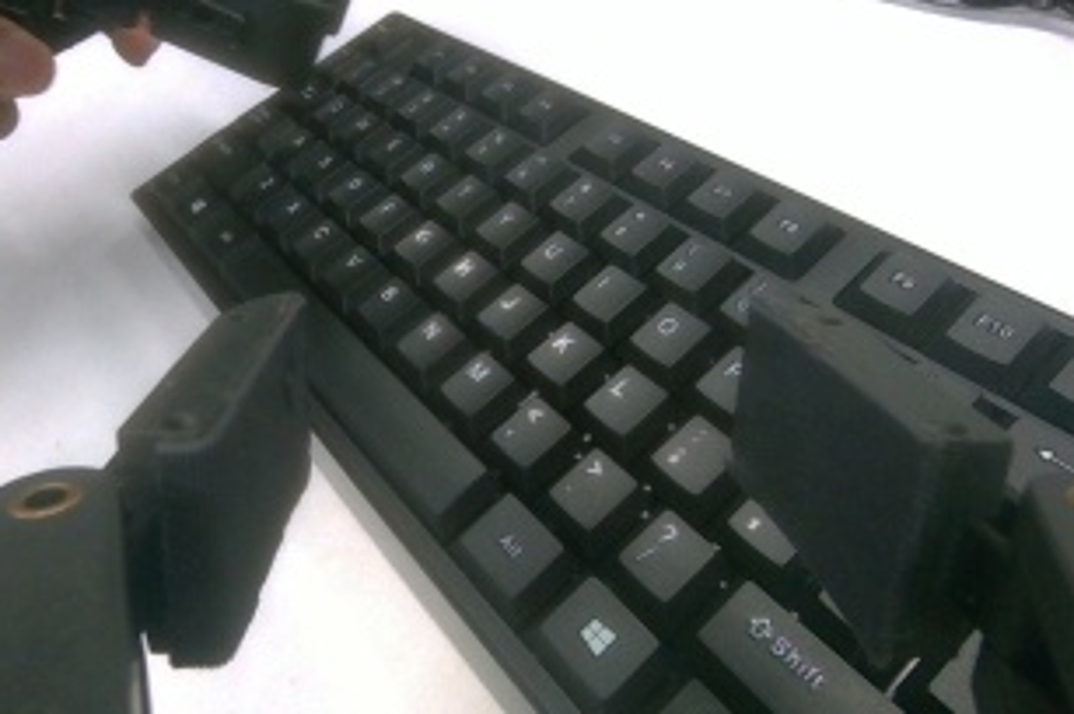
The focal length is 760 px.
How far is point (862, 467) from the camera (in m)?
0.08
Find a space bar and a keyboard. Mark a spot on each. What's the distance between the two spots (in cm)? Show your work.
Space bar: at (442, 481), depth ≈ 16.4 cm
Keyboard: at (530, 250), depth ≈ 20.3 cm
Offset across the image ≈ 5.7 cm
Depth offset = 20.3 - 16.4 = 3.9 cm
Straight-line distance = √(offset across the image² + depth offset²) = √(5.7² + 3.9²) = 6.9 cm
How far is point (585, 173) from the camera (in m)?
0.21
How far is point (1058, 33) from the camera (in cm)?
23.0
